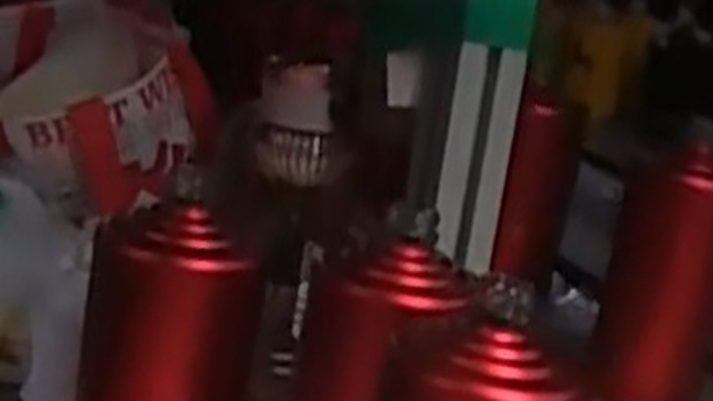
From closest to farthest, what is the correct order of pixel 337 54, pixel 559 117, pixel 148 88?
pixel 337 54 → pixel 148 88 → pixel 559 117

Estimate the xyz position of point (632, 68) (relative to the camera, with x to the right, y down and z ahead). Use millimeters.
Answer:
(558, -266, 2641)

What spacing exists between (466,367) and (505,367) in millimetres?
22

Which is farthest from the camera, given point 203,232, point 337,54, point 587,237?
point 587,237

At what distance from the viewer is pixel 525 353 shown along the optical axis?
0.544m

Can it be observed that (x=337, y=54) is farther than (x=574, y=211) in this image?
No

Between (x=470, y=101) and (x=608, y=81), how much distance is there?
1.997m

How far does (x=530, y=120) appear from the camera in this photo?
1.096 meters

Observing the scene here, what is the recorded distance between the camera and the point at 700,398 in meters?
0.949

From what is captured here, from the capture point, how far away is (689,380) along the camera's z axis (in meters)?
0.964

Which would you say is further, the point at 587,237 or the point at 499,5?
the point at 587,237

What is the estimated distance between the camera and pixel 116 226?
26.08 inches

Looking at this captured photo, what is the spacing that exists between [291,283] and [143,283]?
286 mm

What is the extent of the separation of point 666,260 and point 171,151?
0.399 metres

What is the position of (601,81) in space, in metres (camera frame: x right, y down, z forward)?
(0.508, -0.245, 2.700)

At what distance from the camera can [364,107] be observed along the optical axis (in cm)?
88.5

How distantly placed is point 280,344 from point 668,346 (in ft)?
0.932

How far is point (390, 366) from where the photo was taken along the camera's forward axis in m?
0.573

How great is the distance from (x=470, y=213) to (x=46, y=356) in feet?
0.939

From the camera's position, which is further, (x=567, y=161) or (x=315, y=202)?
(x=567, y=161)

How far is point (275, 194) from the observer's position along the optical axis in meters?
0.903

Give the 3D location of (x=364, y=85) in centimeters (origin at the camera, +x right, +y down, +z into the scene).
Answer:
(0.5, -7.7, 86.8)

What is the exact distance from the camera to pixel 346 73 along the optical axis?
868 millimetres
